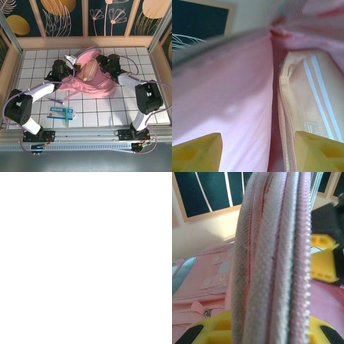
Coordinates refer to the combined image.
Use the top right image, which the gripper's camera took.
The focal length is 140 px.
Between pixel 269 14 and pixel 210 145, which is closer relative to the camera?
pixel 210 145

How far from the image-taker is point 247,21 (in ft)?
1.220

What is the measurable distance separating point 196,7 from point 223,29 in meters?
0.084

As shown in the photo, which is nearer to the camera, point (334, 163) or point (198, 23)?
point (334, 163)

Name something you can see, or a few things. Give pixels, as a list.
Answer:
- pencil case (315,103)

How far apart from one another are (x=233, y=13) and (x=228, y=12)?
11mm

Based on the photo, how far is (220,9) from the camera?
1.078 ft

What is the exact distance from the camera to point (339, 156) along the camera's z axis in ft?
0.218

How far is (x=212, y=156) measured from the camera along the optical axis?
77 millimetres

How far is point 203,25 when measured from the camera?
35.4 centimetres

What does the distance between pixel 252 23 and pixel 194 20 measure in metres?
0.145

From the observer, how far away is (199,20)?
1.114 ft

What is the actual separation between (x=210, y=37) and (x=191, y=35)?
4.9 cm

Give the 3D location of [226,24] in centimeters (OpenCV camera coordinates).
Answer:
(-8.2, -16.0, 36.7)

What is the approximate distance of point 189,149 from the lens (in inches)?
2.77

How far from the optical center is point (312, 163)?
0.212 feet

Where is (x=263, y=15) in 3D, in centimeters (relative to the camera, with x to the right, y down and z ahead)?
(1.4, -18.2, 36.6)

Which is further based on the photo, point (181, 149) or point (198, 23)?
point (198, 23)
